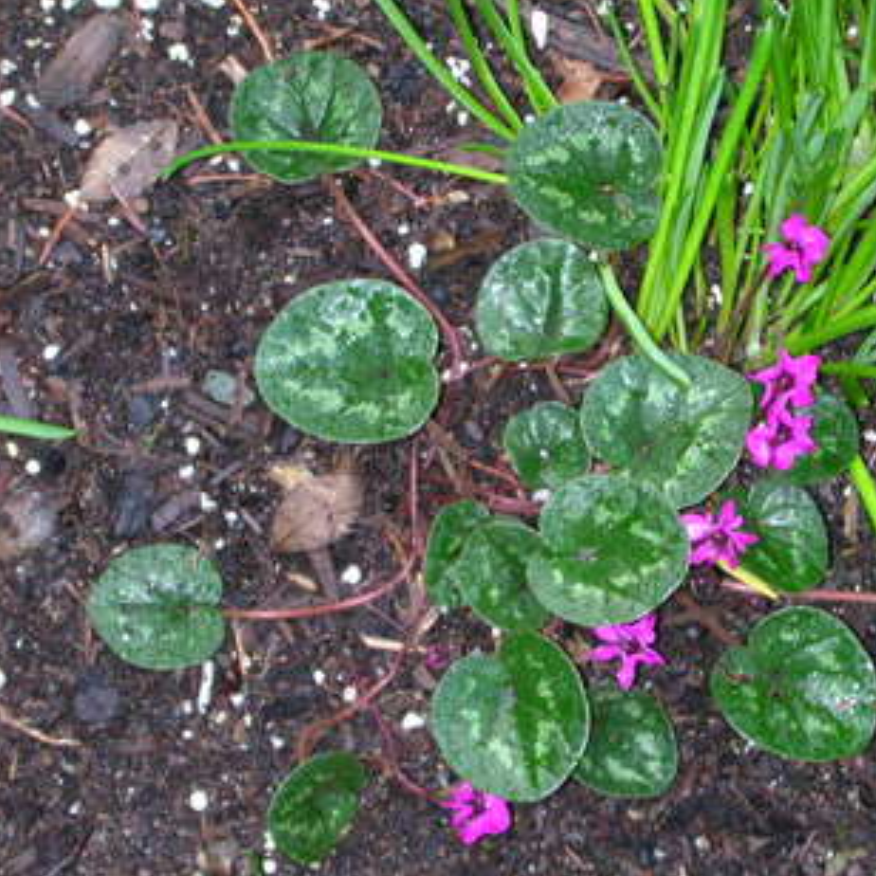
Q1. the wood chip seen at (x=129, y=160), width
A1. I'd say 12 mm.

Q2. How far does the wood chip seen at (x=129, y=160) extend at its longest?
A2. close to 21 mm

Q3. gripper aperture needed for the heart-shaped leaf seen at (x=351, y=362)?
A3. Close to 28 mm.

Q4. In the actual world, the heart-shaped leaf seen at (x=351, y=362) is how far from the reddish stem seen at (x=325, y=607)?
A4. roughly 45 mm

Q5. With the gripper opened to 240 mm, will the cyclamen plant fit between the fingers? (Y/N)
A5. Y

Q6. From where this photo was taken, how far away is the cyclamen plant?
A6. That's 367 mm.

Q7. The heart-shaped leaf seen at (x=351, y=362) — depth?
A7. Close to 375 mm.

